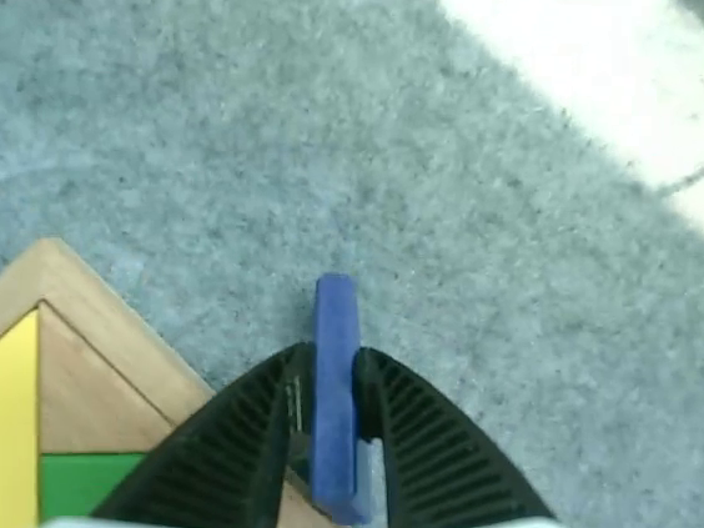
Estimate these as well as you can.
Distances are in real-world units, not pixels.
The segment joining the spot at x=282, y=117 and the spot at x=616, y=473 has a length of 129mm.
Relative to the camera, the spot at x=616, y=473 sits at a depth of 152mm.
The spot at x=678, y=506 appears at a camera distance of 155mm.
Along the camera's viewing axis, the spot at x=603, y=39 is 145mm out.
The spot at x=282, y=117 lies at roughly 139mm from the camera.
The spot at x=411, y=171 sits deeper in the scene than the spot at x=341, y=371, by 22mm.
